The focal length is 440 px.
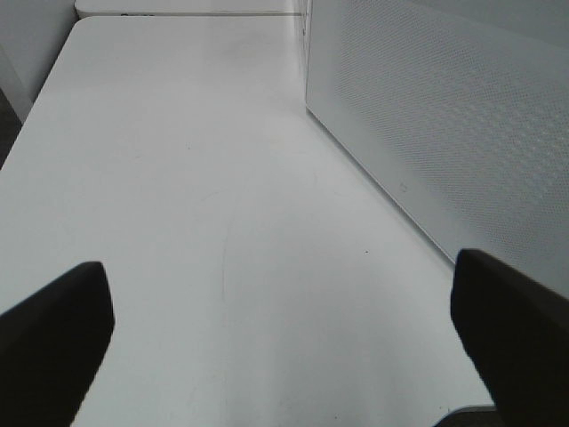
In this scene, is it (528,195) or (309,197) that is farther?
(309,197)

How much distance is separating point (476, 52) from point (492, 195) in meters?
0.106

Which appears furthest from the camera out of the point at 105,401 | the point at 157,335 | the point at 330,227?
the point at 330,227

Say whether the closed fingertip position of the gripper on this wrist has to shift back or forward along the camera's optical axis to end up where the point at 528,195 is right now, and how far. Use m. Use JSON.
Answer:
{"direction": "forward", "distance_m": 0.184}

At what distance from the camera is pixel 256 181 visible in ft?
1.587

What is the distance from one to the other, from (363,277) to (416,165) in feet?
0.373

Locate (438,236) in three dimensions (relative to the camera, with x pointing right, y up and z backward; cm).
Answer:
(14.7, -4.0, -41.5)

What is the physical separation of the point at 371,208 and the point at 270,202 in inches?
4.18

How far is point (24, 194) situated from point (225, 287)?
0.245 metres

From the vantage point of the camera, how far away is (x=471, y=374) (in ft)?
1.170

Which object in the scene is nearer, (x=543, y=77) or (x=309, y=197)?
(x=543, y=77)

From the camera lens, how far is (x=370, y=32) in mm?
387

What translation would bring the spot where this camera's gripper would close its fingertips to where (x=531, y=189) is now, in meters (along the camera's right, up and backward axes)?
(0.168, 0.035, -0.180)

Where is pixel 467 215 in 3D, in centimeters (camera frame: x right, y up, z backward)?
(15.3, -1.8, -36.6)

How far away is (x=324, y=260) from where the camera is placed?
42.1 centimetres

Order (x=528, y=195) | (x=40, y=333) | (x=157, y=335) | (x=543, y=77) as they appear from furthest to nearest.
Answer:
1. (x=157, y=335)
2. (x=528, y=195)
3. (x=543, y=77)
4. (x=40, y=333)

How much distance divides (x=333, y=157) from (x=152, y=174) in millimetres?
206

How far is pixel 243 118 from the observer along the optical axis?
54.9 cm

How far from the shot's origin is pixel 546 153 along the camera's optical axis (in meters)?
0.281

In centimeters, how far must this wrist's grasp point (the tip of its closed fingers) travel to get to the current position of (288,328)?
27.1

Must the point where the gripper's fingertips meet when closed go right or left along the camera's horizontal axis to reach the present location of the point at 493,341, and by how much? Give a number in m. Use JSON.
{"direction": "right", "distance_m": 0.049}

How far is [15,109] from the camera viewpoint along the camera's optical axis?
0.581 metres

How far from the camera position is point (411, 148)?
396 millimetres

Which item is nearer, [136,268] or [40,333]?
[40,333]

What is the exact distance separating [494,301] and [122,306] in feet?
1.158

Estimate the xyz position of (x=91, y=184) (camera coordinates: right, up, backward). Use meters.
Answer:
(-0.207, 0.010, -0.478)

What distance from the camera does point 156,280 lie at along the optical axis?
0.405m
